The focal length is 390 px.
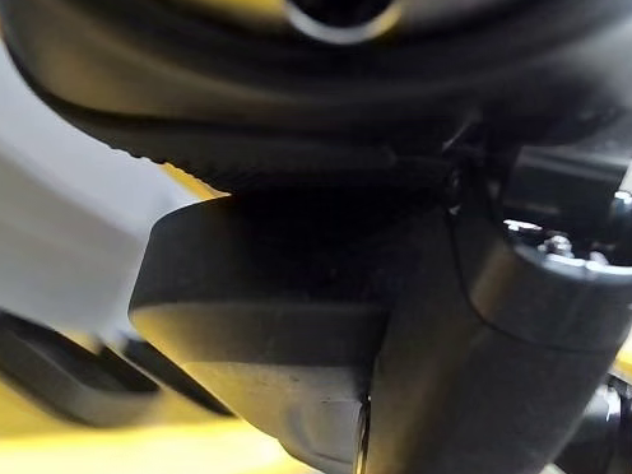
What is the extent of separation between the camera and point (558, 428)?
2.54 inches

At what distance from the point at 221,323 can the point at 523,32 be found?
0.082 metres

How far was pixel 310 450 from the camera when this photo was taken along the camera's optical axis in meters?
0.120

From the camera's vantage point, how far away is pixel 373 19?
0.048 meters

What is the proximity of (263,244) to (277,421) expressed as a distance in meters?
0.057

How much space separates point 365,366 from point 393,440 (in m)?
0.017

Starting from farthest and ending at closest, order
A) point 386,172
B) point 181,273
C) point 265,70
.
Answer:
point 181,273 > point 386,172 > point 265,70

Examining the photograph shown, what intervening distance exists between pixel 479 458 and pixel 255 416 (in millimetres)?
67

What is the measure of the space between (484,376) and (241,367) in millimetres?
61

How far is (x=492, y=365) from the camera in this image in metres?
0.061

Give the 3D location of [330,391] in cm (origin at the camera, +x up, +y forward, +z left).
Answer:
(-4.0, 9.7, -0.4)

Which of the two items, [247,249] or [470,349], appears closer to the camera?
[470,349]

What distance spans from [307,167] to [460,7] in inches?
1.30

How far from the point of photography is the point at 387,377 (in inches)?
3.18

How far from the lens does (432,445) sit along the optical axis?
0.075 m

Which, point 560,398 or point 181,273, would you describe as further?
point 181,273

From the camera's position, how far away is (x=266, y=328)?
8.9 cm

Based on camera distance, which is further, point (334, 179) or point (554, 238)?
point (334, 179)

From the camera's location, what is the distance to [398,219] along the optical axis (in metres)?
0.081

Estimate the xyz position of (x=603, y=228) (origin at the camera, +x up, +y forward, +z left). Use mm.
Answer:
(1, 59, -47)

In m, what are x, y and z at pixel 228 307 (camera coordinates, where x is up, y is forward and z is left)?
(-0.017, 0.092, 0.020)

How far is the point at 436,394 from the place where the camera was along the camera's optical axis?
0.069m

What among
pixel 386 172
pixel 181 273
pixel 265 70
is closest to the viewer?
pixel 265 70
